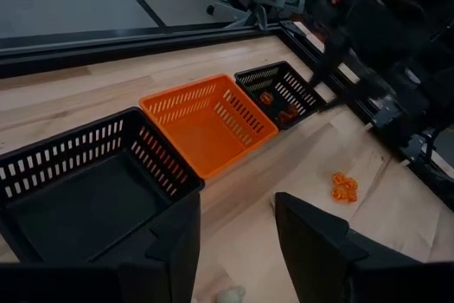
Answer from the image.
1. Look at the black basket at <72, 190>: is the orange basket at <216, 126> to its left or its right in the photo?
(1) right
(2) left
1
2. Considering only the image's vertical axis, to reach the orange basket at <216, 126>, which way does the black basket at <72, 190> need to move?
(1) up
(2) down
1
3. Is the black basket at <72, 190> supposed to come closer to the camera or go farther from the camera to get to the orange basket at <216, 126>?
(1) closer
(2) farther
2
